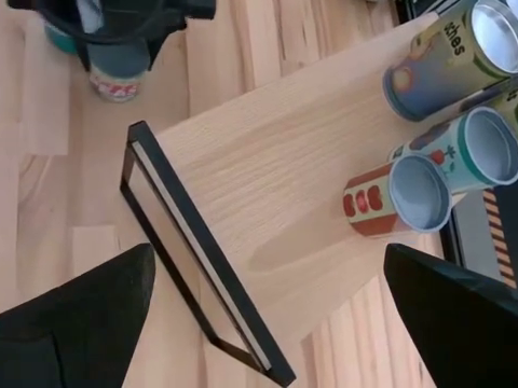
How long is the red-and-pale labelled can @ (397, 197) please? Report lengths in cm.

8.4 cm

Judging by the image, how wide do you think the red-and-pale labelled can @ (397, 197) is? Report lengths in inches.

2.2 in

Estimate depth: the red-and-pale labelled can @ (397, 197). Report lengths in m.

0.267 m

